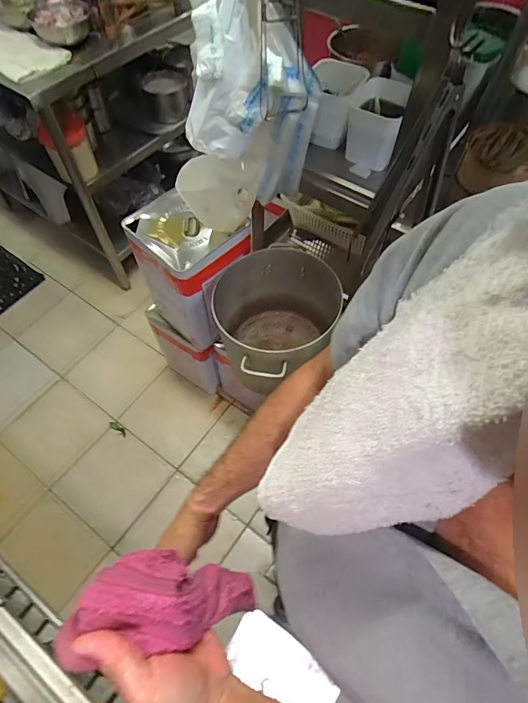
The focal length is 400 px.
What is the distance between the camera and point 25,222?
184.1 cm

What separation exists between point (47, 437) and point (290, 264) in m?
1.068

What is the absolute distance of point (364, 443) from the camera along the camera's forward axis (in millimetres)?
196

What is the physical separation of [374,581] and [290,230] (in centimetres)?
107.4

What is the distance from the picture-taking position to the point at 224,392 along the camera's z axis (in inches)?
58.44

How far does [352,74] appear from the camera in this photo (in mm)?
863

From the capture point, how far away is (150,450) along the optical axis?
1.413 m

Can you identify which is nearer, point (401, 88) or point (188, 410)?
point (401, 88)

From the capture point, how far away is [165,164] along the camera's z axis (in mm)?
1693

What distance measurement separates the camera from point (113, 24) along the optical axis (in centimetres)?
109.2

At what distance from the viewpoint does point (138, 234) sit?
958 millimetres

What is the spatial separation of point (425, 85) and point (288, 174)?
0.929ft

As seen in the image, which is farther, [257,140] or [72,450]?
[72,450]

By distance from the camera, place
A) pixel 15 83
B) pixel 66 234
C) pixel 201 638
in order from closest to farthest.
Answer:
pixel 201 638, pixel 15 83, pixel 66 234

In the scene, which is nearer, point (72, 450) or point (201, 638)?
point (201, 638)

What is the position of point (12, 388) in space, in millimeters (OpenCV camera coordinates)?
(-989, 145, 1566)

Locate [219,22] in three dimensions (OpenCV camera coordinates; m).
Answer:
(-0.069, -0.510, 0.615)

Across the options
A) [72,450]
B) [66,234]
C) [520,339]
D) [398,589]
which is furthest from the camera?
[66,234]

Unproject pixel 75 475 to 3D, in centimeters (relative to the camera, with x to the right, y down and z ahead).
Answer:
(-64.0, 42.1, 135.0)

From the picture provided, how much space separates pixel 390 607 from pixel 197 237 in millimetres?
886

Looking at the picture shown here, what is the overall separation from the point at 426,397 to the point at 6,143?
1.900 m

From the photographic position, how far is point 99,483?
135.4 centimetres

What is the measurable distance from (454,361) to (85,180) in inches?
56.74
